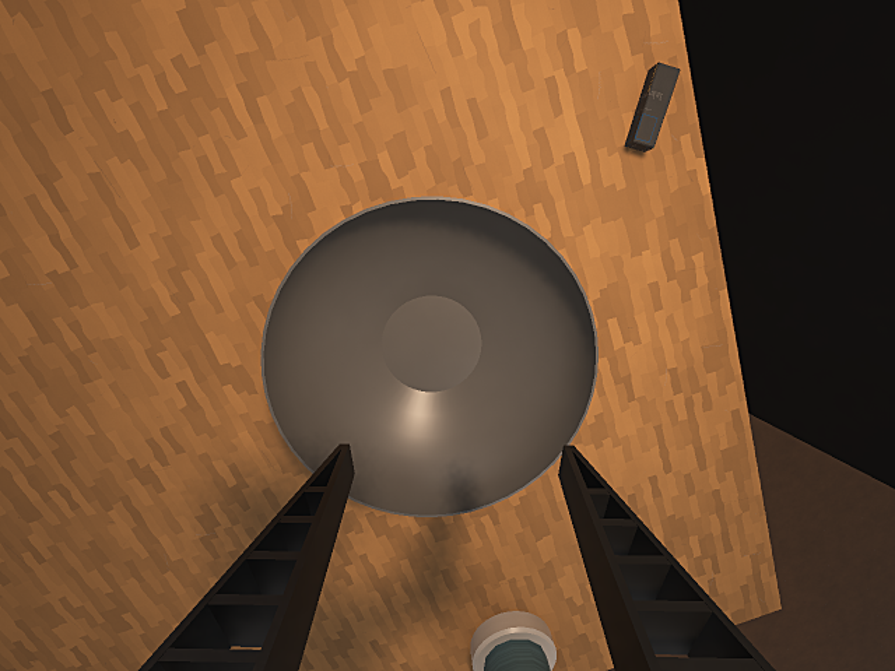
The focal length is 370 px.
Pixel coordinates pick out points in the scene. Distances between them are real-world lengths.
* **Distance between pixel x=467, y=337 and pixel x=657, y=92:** 228 millimetres
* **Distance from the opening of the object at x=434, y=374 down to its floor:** 72 millimetres
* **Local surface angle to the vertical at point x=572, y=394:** 23 deg
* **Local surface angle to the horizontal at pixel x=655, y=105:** 1 deg
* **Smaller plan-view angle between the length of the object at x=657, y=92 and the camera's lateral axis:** 77 deg
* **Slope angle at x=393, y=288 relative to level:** 32 deg
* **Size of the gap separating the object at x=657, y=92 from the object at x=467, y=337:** 120 millimetres
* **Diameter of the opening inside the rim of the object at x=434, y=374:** 219 millimetres
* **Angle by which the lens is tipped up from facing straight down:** 14 deg
